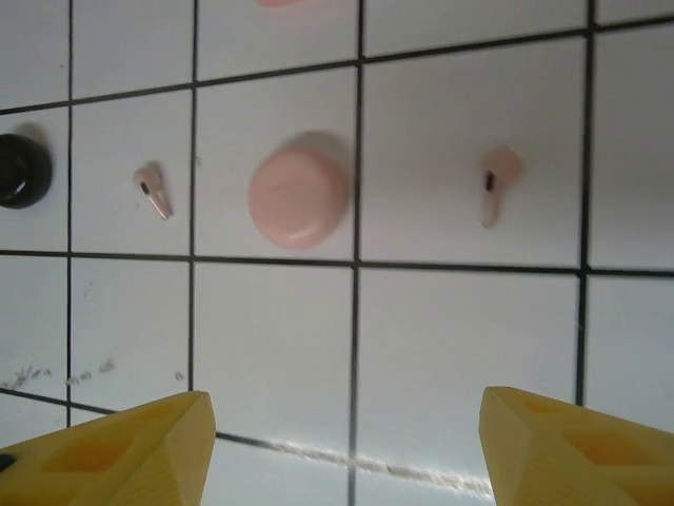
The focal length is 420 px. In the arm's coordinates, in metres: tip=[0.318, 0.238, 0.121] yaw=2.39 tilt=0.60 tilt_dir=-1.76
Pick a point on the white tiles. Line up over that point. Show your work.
White tiles: pixel (463, 337)
Where the gripper would land: (424, 337)
Error right in the image ≈ 0.018 m
Error up in the image ≈ 0.000 m
Image right, in the arm's axes = (cos(yaw), sin(yaw)) = (cos(2.39), sin(2.39)) = (-0.731, 0.683)
Image up, in the arm's axes = (-sin(yaw), cos(yaw)) = (-0.683, -0.731)
Move = error right * image right + error up * image up = 0.018 * (-0.731, 0.683) + 0.000 * (-0.683, -0.731) = (-0.013, 0.012) m
Target = tip + move = (0.318, 0.238) + (-0.013, 0.012) = (0.305, 0.250) m
Length of the move = sqrt((-0.013)^2 + 0.012^2) = 0.018 m
Lined up already (within 0.02 m)? 0.018 < 0.02, so yes
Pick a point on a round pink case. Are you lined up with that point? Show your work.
Round pink case: pixel (300, 196)
Where the gripper would land: (424, 337)
Error right in the image ≈ -0.052 m
Error up in the image ≈ 0.068 m
Image right, in the arm's axes = (cos(yaw), sin(yaw)) = (cos(2.39), sin(2.39)) = (-0.731, 0.683)
Image up, in the arm's axes = (-sin(yaw), cos(yaw)) = (-0.683, -0.731)
Move = error right * image right + error up * image up = -0.052 * (-0.731, 0.683) + 0.068 * (-0.683, -0.731) = (-0.008, -0.085) m
Target = tip + move = (0.318, 0.238) + (-0.008, -0.085) = (0.310, 0.153) m
Length of the move = sqrt((-0.008)^2 + (-0.085)^2) = 0.085 m
Lined up (within 0.02 m)? 0.085 >= 0.02, so no
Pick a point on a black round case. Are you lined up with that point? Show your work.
Black round case: pixel (21, 172)
Where the gripper would land: (424, 337)
Error right in the image ≈ -0.251 m
Error up in the image ≈ 0.100 m
Image right, in the arm's axes = (cos(yaw), sin(yaw)) = (cos(2.39), sin(2.39)) = (-0.731, 0.683)
Image up, in the arm's axes = (-sin(yaw), cos(yaw)) = (-0.683, -0.731)
Move = error right * image right + error up * image up = -0.251 * (-0.731, 0.683) + 0.100 * (-0.683, -0.731) = (0.115, -0.245) m
Target = tip + move = (0.318, 0.238) + (0.115, -0.245) = (0.433, -0.007) m
Length of the move = sqrt(0.115^2 + (-0.245)^2) = 0.271 m
Lined up (within 0.02 m)? 0.271 >= 0.02, so no
